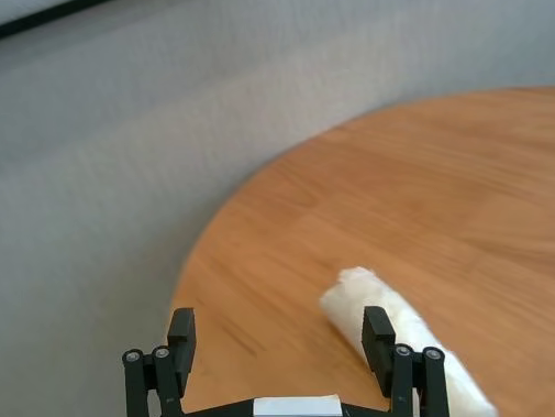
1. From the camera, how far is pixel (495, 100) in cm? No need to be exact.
55 centimetres.
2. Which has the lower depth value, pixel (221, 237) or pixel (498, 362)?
Pixel (498, 362).
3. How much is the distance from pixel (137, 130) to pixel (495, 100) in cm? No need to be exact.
44 centimetres.
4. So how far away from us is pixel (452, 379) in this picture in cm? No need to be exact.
25 centimetres.
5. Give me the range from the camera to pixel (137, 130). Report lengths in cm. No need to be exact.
48 centimetres.
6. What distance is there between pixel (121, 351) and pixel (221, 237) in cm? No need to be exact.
28 centimetres.
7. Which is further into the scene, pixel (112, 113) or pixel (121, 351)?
Pixel (121, 351).
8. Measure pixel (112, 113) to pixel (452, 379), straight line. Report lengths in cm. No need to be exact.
40 centimetres.
